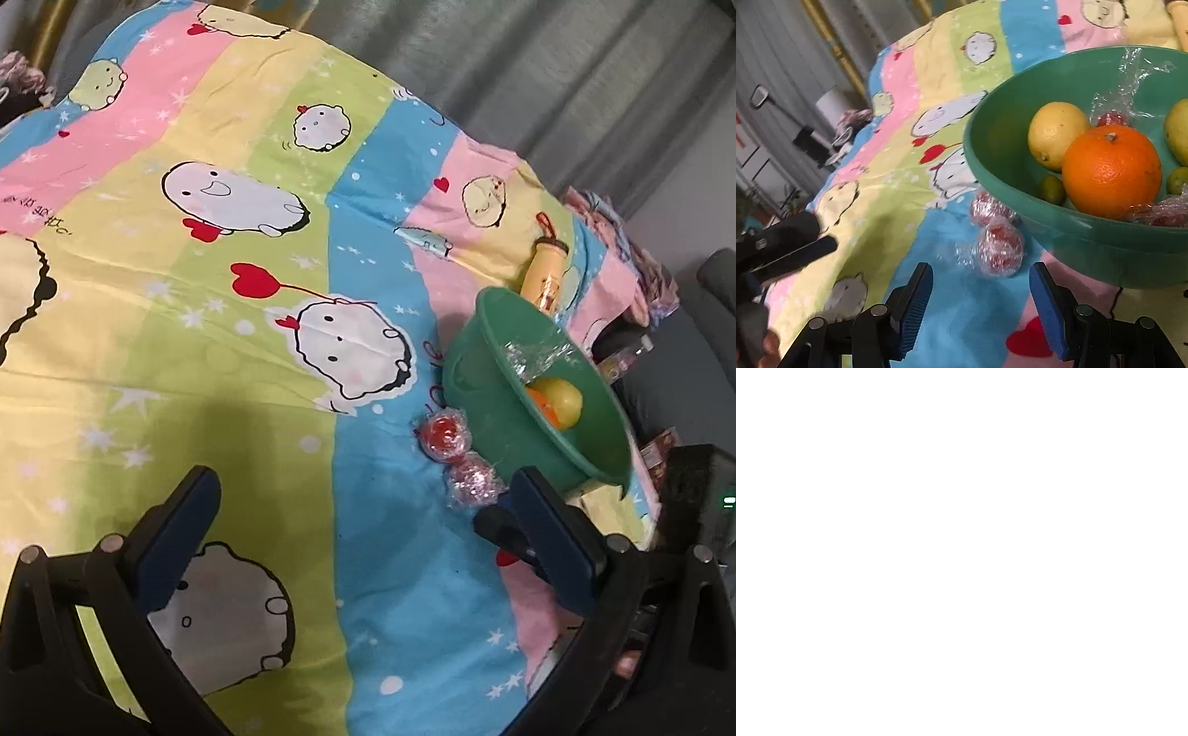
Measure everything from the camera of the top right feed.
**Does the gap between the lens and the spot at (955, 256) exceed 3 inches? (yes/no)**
yes

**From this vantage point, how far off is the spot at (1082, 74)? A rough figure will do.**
7 inches

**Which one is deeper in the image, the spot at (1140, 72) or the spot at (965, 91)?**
the spot at (965, 91)

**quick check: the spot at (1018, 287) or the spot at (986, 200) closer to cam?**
the spot at (1018, 287)

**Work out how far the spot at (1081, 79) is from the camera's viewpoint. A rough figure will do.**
7 inches

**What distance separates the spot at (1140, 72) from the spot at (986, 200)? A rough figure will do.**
6 inches

